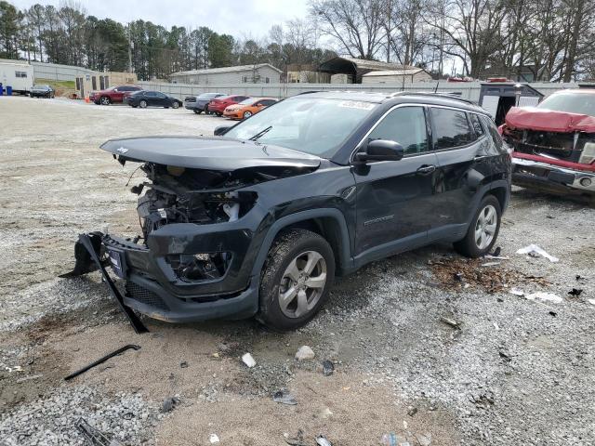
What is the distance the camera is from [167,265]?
3006 millimetres

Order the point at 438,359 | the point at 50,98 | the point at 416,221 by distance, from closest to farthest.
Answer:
the point at 438,359 → the point at 416,221 → the point at 50,98

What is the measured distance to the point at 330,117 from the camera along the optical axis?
4.18 meters

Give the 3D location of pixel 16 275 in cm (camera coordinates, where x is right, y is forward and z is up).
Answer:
(-263, 432, -49)

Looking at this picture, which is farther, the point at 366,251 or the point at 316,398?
the point at 366,251

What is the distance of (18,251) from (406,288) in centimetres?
409

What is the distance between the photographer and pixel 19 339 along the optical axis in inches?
129

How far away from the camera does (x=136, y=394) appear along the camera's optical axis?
2762 millimetres

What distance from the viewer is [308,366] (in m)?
3.15

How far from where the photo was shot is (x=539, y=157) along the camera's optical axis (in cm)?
824

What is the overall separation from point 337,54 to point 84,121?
50835mm

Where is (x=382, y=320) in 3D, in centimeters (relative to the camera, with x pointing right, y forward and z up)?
(71, 386, -81)

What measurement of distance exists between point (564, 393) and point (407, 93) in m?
2.89

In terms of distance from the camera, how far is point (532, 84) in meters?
22.4

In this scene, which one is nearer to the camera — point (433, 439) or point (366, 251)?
point (433, 439)

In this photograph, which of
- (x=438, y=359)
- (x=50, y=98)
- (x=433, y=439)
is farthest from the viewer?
(x=50, y=98)

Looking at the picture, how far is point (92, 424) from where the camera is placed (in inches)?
99.1

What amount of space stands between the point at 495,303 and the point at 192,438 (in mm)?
3070

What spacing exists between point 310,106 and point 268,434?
3.03 metres

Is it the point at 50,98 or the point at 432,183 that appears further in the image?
the point at 50,98

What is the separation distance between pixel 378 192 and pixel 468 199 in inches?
60.9

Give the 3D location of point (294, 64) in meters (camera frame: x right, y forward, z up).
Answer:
(-0.46, 65.62, 22.55)

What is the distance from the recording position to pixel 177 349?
3225 millimetres
